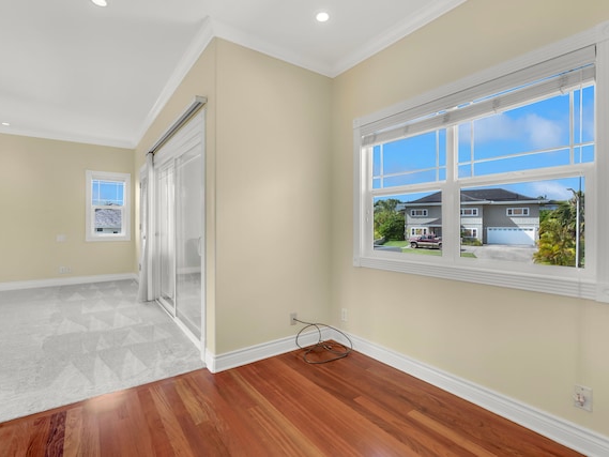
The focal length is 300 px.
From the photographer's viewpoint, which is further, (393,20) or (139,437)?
(393,20)

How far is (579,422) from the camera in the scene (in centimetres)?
161

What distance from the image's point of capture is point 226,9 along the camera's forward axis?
7.40 feet

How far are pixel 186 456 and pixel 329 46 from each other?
3149 mm

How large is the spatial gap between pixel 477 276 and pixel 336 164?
1.65 metres

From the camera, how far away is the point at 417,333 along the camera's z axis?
7.75ft

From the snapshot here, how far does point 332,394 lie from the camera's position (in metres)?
2.12

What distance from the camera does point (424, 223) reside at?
2442 mm

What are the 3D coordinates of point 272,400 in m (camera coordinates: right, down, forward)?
(-0.22, 1.16, 2.05)

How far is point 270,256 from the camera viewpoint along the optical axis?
107 inches

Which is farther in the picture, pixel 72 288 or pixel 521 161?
pixel 72 288

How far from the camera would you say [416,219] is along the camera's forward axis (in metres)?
2.50

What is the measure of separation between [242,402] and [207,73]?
2581 mm

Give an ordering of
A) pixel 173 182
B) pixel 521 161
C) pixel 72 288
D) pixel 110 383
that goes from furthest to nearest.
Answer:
pixel 72 288 → pixel 173 182 → pixel 110 383 → pixel 521 161

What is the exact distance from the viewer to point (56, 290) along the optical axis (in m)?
5.17

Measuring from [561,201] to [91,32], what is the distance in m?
3.71

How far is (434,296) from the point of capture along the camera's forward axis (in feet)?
7.44

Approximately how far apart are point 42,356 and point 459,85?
3.99 m

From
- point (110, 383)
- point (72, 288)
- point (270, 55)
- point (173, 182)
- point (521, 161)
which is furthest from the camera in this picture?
point (72, 288)

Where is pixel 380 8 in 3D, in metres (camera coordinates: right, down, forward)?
(0.56, -1.61, 2.23)

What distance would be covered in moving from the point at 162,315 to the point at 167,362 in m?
1.45

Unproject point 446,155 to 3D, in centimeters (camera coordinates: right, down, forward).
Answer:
(106, -54, 227)

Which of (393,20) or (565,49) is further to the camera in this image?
(393,20)
